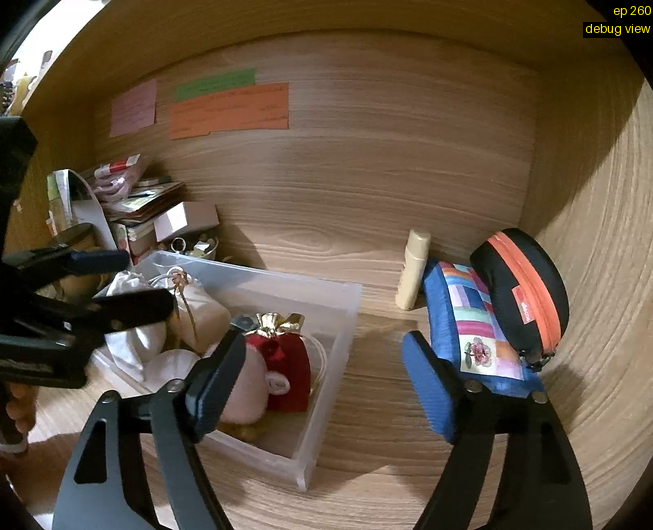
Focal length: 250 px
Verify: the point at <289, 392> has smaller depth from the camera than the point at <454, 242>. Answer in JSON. {"estimate": true}
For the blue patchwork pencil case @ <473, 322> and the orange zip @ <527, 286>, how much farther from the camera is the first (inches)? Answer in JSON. {"estimate_in": 1.3}
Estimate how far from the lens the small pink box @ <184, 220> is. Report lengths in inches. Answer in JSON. {"estimate_in": 11.3}
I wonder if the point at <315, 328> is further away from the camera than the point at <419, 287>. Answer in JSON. {"estimate": false}
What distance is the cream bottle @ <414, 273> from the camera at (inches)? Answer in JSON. {"estimate_in": 11.0}
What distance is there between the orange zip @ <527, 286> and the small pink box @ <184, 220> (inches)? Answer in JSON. {"estimate_in": 15.0}
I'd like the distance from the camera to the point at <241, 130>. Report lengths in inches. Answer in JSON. {"estimate_in": 11.3}
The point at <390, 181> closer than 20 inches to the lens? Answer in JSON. {"estimate": true}
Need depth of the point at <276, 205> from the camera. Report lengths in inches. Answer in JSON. {"estimate_in": 13.1}
